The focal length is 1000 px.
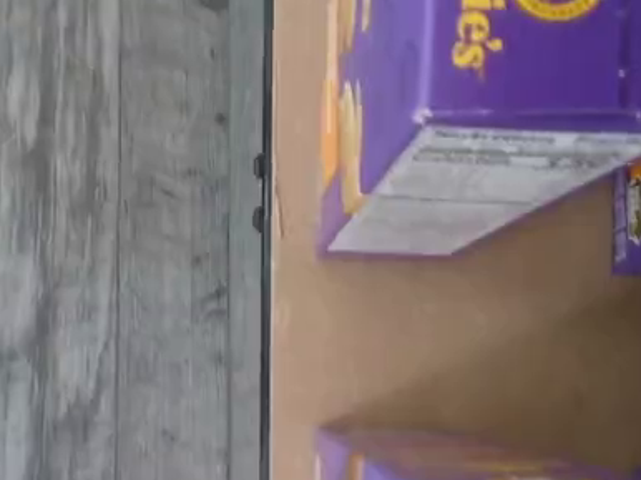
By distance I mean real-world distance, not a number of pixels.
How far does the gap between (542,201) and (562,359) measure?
140 mm

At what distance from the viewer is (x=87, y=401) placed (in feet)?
1.349

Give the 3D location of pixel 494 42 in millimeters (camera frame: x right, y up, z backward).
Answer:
(27, 31, -162)

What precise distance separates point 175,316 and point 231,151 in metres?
0.075

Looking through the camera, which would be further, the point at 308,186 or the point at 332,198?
the point at 308,186

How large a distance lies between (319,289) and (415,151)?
17.9 centimetres

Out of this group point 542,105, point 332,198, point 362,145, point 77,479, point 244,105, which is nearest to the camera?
point 542,105

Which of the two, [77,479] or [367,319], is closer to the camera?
[367,319]

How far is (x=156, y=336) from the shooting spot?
0.417 meters

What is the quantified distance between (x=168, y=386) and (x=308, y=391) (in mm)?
87

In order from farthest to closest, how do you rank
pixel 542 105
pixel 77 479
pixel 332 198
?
pixel 77 479 > pixel 332 198 > pixel 542 105

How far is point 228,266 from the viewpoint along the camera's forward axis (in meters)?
0.424

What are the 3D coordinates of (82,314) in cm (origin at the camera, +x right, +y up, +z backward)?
(-10.0, -3.1, -41.6)

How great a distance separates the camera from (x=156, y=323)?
0.418 meters

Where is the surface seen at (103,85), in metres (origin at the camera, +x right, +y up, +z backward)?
(-0.093, 0.066, -0.429)

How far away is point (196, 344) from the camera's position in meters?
0.418

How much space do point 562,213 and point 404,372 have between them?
0.263 feet

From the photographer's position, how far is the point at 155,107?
43.0cm

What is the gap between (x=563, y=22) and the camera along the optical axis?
0.534ft

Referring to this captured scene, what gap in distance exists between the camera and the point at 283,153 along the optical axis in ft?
1.194

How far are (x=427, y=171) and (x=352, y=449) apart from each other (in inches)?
3.36

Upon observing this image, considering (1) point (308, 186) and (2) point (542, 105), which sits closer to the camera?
(2) point (542, 105)

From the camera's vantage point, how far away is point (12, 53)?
1.402ft
